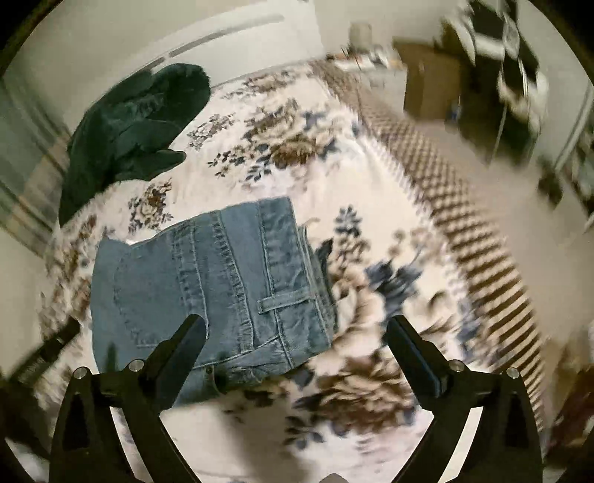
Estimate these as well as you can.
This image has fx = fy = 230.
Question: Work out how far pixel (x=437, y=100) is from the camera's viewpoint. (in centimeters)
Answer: 112.8 cm

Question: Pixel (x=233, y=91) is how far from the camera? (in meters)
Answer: 0.921 m

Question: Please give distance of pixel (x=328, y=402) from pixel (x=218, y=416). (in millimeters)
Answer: 186 mm

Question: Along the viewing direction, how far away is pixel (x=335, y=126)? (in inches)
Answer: 23.6 in

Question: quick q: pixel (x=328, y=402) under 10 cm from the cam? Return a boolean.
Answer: False

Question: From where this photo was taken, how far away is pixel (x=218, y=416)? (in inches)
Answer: 11.8 in

